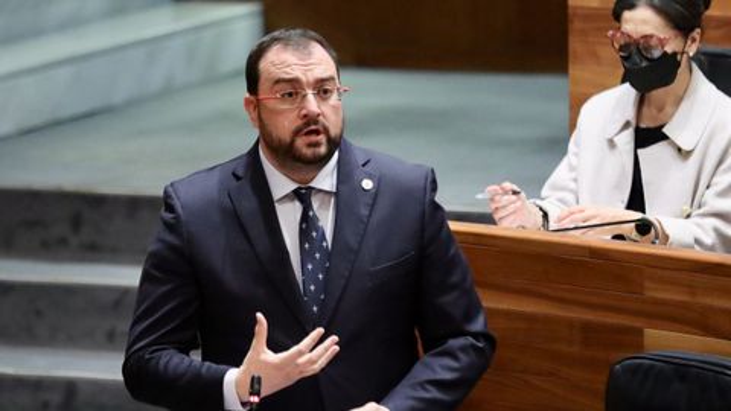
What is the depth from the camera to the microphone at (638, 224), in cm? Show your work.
Edge pixels: (550, 231), (649, 218)
Physical size across the line of sight ≈ 17.4 cm
Size in the image = sqrt((649 - 550)^2 + (231 - 218)^2) = 100 px
Focal length ≈ 8420 px
Depth = focal length * physical size / size in the image = 8420 * 17.4 / 100 = 1465.1 cm
